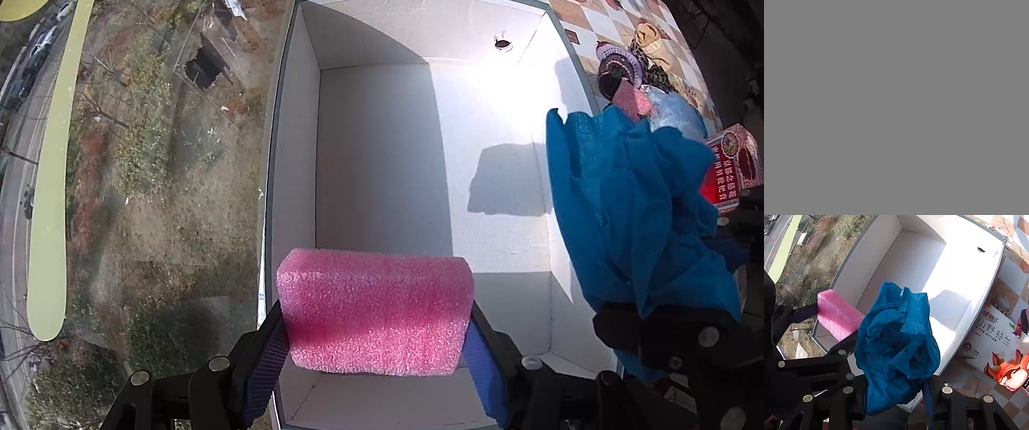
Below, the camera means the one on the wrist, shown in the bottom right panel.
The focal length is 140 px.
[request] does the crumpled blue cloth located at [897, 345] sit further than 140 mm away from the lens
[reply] no
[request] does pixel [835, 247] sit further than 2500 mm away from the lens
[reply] no
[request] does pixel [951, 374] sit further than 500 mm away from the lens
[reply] no
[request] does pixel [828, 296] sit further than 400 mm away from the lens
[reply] no
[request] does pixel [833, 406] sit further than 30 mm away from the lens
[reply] yes
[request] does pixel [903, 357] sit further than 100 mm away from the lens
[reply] no
